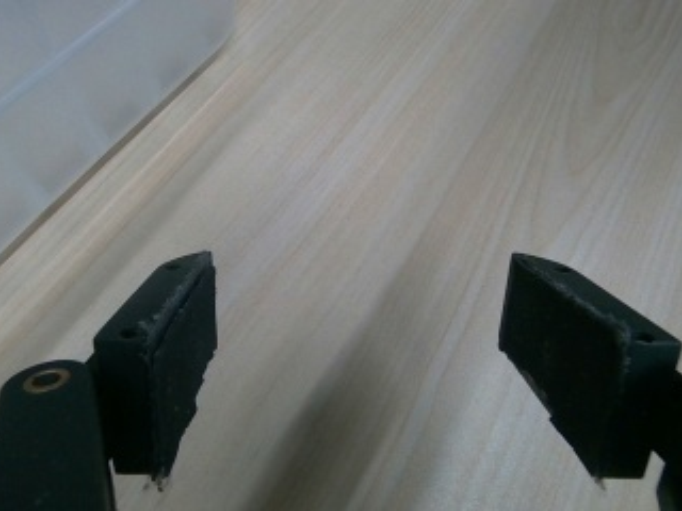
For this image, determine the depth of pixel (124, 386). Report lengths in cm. approximately 6.6 cm
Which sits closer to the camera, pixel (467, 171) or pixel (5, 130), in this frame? pixel (5, 130)
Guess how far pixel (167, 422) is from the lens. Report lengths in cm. approximately 7.0 cm
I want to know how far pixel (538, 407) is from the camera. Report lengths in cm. approximately 14.4 cm
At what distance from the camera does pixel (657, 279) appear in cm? approximately 16.8 cm
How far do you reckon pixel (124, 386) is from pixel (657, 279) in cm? approximately 17.7 cm
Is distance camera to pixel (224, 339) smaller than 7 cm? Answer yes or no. no
